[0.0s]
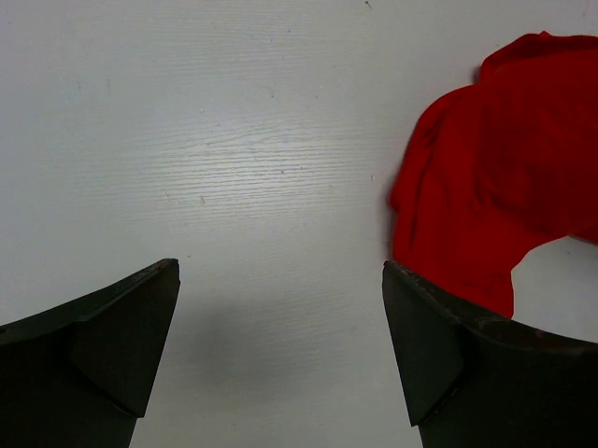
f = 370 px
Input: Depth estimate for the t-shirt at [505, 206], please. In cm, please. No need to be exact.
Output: 34 cm
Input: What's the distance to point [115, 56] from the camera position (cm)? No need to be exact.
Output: 32 cm
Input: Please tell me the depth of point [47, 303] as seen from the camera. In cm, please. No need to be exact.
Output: 31 cm
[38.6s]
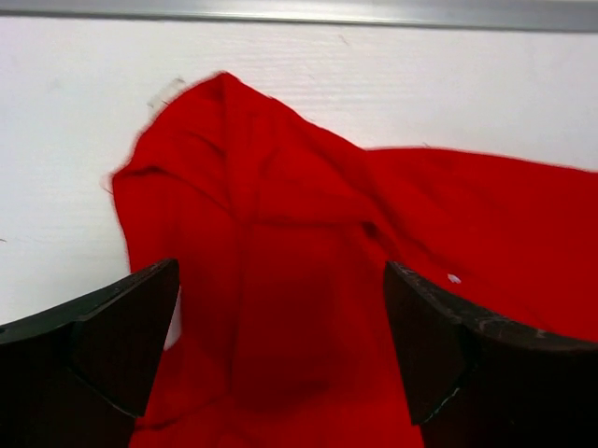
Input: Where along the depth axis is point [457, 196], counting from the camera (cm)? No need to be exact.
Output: 22 cm
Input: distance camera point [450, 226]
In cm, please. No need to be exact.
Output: 22 cm
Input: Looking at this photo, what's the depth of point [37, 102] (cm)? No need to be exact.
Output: 21 cm
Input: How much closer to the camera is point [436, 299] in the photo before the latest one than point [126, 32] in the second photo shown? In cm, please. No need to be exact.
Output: 12 cm
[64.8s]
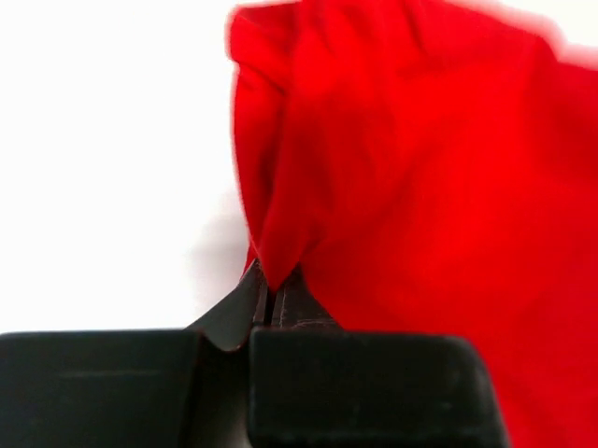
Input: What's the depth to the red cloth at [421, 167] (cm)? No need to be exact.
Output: 17 cm
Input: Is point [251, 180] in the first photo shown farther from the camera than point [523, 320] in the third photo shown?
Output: yes
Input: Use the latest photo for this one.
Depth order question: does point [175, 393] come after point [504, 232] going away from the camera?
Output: no
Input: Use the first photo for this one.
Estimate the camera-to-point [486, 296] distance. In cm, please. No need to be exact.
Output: 38 cm
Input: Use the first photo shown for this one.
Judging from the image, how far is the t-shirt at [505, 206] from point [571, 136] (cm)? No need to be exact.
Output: 8 cm
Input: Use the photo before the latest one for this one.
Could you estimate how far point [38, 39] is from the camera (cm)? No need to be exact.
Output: 21 cm
